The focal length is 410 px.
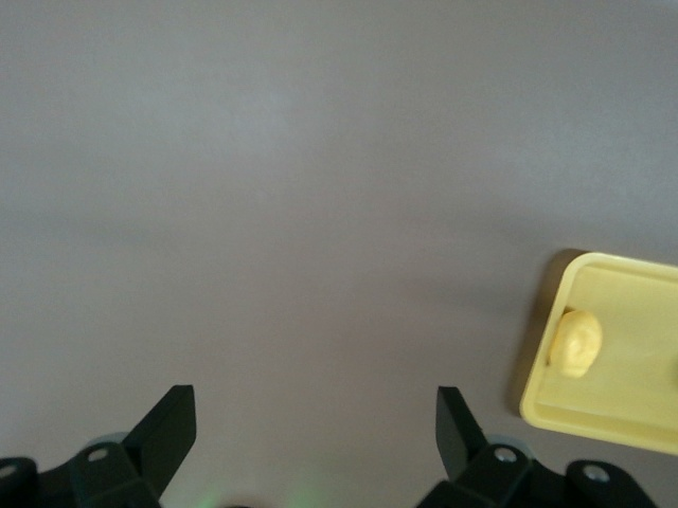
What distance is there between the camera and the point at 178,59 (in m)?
0.526

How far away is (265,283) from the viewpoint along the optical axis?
1.921 ft

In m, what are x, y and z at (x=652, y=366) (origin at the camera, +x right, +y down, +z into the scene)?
(0.432, 0.151, 0.567)

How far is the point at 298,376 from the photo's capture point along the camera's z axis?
0.615 meters

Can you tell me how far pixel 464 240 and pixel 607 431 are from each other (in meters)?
0.342

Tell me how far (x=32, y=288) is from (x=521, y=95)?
2.449 feet

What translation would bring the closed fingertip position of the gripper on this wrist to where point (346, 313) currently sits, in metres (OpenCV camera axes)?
(0.017, 0.017, 0.422)

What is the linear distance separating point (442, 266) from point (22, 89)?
24.24 inches

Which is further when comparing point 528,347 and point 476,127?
point 528,347

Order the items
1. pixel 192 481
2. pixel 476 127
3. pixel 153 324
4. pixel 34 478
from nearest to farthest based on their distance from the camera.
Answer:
1. pixel 34 478
2. pixel 476 127
3. pixel 153 324
4. pixel 192 481

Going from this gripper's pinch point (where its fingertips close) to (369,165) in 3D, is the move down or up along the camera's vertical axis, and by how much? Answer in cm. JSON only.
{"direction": "up", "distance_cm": 18.4}

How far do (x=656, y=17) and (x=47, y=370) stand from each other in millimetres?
972

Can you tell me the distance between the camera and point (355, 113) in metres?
0.523

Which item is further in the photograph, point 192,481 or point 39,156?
point 192,481

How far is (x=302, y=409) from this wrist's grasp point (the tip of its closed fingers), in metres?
0.496

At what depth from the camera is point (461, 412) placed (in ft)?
0.423

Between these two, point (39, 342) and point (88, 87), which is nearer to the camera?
point (88, 87)

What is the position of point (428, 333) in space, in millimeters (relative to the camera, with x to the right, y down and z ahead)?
(123, 107, 584)

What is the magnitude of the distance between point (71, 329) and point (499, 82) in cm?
70.8

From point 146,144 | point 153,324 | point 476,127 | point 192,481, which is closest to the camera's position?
point 476,127

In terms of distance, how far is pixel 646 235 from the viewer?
0.530 metres

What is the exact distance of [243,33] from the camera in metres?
0.513

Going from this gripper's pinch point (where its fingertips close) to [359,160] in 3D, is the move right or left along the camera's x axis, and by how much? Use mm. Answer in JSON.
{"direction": "right", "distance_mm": 33}

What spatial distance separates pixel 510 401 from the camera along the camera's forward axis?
23.52 inches

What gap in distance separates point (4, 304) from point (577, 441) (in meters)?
0.896

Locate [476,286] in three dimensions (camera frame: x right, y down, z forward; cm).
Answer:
(18.4, 3.8, 56.3)

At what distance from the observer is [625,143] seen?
1.659ft
